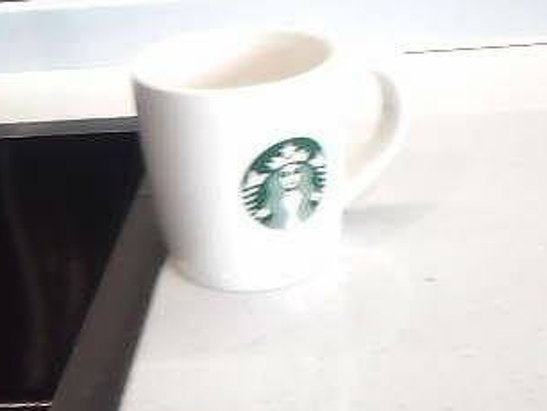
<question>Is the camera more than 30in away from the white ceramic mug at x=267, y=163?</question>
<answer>No</answer>
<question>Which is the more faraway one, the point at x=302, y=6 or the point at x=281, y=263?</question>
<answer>point at x=302, y=6</answer>
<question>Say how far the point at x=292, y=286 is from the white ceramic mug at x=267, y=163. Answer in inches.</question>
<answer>2.2</answer>
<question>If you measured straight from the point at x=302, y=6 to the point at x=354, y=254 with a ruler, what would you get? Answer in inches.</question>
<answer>10.9</answer>
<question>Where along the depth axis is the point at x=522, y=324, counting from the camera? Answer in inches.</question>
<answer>11.8</answer>
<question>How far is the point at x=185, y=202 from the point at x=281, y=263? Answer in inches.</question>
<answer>1.8</answer>
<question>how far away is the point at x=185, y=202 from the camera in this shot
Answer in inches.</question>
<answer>12.6</answer>
